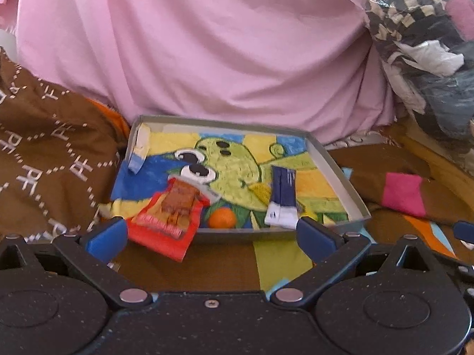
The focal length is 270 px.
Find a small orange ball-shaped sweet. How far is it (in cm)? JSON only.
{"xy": [222, 218], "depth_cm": 30.4}
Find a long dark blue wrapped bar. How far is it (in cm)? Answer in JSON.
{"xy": [282, 195], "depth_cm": 36.3}
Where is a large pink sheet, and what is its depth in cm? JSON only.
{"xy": [191, 17], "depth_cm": 43.7}
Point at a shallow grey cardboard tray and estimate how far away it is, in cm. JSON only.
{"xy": [334, 168], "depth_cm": 44.7}
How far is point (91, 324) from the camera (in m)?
0.047
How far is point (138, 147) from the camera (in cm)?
42.4
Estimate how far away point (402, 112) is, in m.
0.570
